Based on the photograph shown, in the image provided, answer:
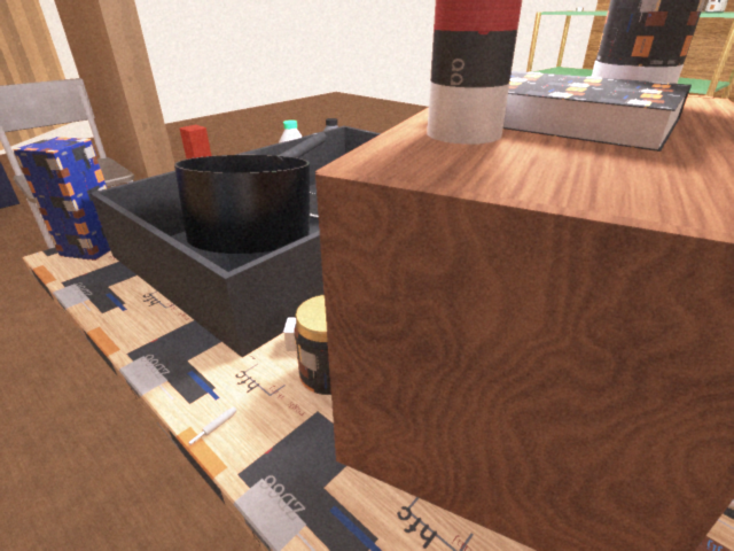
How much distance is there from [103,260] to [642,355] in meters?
0.82

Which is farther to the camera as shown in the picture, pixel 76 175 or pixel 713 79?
pixel 713 79

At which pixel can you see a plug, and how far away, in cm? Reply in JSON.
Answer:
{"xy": [215, 424], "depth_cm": 46.2}

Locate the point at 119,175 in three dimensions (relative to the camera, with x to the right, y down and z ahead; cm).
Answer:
(-118.9, -48.3, 210.7)

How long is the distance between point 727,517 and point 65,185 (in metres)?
0.93

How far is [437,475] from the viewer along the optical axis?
0.37 m

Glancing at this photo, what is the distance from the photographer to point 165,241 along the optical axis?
0.58 meters

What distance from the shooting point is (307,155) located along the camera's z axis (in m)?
1.03

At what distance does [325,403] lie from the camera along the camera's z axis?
0.49 m

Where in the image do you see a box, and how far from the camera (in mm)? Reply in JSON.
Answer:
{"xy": [67, 193], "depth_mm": 707}

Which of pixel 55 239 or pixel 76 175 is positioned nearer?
pixel 76 175

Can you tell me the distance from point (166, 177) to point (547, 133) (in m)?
0.68

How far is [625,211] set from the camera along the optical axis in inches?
8.90

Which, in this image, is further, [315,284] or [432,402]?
[315,284]

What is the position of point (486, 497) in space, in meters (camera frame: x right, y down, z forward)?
(0.098, 0.181, 0.357)

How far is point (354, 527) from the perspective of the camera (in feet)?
1.24

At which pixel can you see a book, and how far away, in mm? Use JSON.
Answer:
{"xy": [595, 108], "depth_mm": 327}

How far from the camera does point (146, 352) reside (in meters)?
0.57

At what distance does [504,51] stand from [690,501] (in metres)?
0.32

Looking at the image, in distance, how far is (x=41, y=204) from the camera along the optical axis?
0.73m

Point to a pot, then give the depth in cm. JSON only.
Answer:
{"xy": [247, 200], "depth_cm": 60.2}
